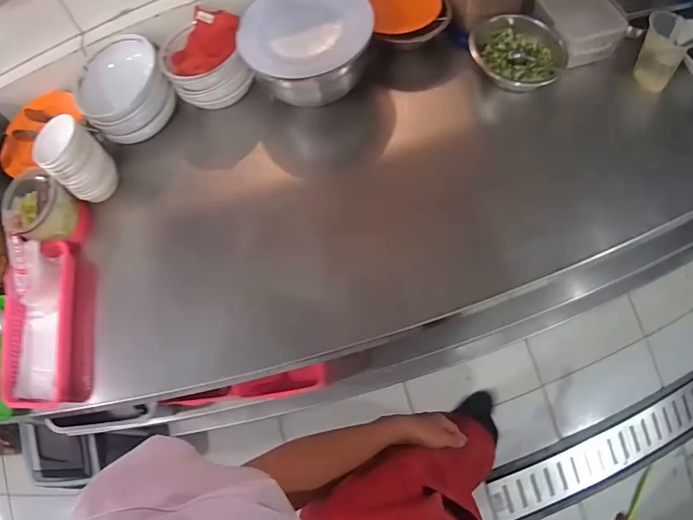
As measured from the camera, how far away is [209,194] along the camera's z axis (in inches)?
30.51

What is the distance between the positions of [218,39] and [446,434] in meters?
0.703

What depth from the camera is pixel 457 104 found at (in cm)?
79.9

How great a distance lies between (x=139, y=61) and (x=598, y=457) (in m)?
1.596

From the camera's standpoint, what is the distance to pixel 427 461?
1.846ft

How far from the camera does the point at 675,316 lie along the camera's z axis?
54.79 inches

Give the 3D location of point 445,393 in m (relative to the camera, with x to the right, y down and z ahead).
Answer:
(0.303, 0.412, 1.429)

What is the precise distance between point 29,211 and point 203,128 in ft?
1.180

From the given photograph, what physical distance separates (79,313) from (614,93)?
1.046 metres

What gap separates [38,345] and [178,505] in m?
0.681

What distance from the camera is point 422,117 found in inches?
30.88

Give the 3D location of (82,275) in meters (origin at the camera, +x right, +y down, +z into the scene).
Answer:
(-0.458, 0.038, 0.756)

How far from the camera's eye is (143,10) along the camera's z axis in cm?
74.1

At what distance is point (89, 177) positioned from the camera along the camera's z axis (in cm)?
70.3

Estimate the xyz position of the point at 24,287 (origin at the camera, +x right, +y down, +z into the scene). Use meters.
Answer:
(-0.511, 0.060, 0.653)

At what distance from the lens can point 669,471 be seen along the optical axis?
1.208 m

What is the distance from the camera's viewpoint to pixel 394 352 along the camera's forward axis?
97.8 cm

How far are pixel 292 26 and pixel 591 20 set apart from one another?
53.7 centimetres
